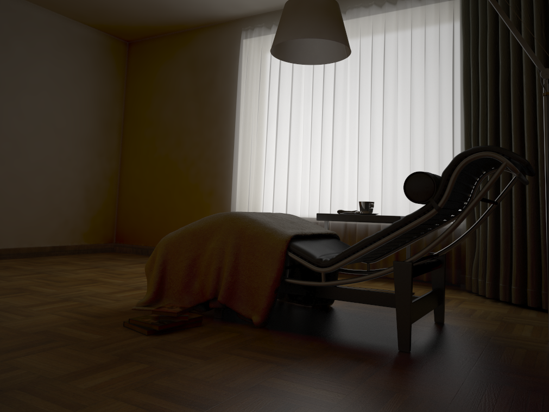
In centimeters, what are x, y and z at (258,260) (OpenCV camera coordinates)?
(-8, 25, 225)

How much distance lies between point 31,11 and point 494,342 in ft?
15.8

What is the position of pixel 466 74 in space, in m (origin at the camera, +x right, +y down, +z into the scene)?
(1.40, -0.96, 3.43)

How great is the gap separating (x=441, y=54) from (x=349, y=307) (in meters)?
2.14

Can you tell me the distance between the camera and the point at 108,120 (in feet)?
17.7

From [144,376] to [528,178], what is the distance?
8.00ft

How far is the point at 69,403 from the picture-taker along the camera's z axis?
1.31 m

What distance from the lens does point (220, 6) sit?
4487 mm

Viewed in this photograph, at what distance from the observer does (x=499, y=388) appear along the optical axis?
1535 mm

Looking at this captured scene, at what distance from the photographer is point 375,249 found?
2172 millimetres

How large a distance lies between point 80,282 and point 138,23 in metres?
2.98

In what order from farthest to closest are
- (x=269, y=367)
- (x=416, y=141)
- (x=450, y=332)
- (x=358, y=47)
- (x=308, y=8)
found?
1. (x=358, y=47)
2. (x=416, y=141)
3. (x=308, y=8)
4. (x=450, y=332)
5. (x=269, y=367)

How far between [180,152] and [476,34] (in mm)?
3089

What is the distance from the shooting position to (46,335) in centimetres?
196

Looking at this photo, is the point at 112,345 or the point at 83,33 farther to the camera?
the point at 83,33

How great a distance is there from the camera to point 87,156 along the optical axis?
204 inches

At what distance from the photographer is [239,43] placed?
4.74 m

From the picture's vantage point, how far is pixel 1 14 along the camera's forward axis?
430 centimetres

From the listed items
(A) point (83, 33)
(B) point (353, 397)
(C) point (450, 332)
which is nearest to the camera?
(B) point (353, 397)

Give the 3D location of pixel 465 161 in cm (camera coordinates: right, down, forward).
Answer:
(73, -17, 182)

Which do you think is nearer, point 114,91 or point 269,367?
point 269,367

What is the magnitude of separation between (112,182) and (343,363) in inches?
173

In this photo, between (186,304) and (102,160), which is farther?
(102,160)
